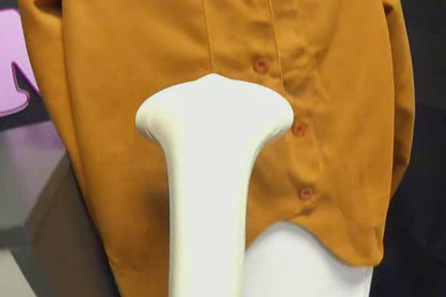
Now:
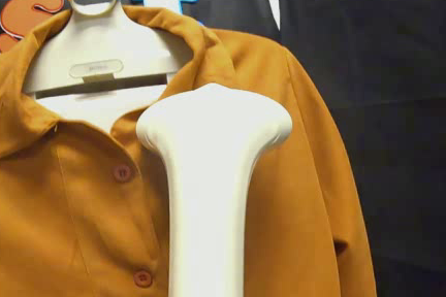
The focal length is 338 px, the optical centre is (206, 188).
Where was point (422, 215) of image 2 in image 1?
[434, 64]
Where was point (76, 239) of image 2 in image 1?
out of view
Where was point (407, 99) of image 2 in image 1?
out of view
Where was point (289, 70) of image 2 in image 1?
out of view
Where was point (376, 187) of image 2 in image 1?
hidden
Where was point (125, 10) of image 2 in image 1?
out of view
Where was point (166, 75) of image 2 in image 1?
out of view
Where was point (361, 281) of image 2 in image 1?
[400, 57]
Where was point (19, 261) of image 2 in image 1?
out of view
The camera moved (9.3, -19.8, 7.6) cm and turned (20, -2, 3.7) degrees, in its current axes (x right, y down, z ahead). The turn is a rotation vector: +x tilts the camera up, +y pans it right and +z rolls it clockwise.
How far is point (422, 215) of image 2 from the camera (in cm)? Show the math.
Match in image 1: (434, 64)
Lens distortion: too large to triangulate
Estimated depth ≈ 57.4 cm
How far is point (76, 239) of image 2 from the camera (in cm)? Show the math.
Match in image 1: out of view, so can't triangulate
Estimated depth ≈ 26.0 cm
